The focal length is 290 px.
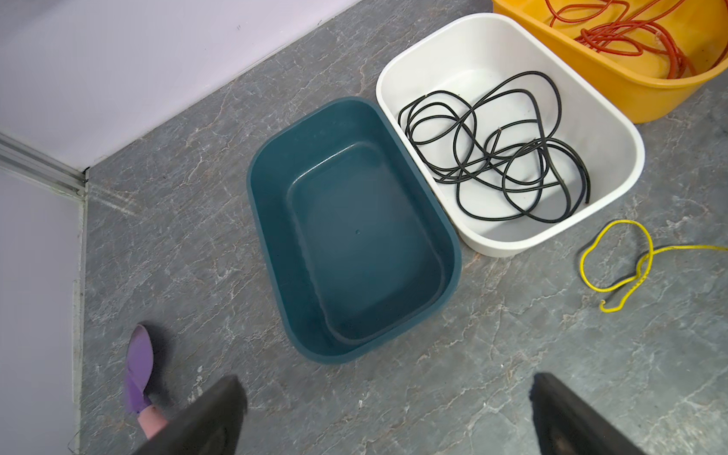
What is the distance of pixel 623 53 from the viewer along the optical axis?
0.314m

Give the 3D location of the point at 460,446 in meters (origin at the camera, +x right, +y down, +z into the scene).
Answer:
(0.082, 0.174, 0.241)

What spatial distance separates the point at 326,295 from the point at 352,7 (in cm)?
45.3

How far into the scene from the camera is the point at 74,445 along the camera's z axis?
356 millimetres

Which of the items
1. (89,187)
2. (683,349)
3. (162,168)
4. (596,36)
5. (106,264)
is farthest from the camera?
(89,187)

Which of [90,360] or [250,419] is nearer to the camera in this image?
[250,419]

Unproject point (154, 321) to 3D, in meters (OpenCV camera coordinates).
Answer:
(-0.262, 0.111, 0.383)

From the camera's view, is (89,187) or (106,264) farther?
(89,187)

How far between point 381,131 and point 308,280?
0.175m

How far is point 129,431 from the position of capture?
34.0 centimetres

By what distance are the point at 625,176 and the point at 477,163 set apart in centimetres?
13.3

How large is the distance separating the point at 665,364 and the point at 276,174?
1.339 feet

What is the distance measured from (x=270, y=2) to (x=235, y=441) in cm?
57.0

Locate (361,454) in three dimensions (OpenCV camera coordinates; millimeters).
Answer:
(-1, 191, 261)

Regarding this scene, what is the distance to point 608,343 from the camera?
232 millimetres

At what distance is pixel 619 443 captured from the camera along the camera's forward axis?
62 millimetres

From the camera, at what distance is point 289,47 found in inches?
19.84

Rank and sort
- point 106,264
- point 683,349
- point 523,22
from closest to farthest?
point 683,349
point 523,22
point 106,264

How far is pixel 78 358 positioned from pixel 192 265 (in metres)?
0.180

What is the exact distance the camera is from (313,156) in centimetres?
37.4

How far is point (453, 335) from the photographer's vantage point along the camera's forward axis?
0.271 m

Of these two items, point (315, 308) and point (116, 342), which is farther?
point (116, 342)

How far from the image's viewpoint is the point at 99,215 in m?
0.490
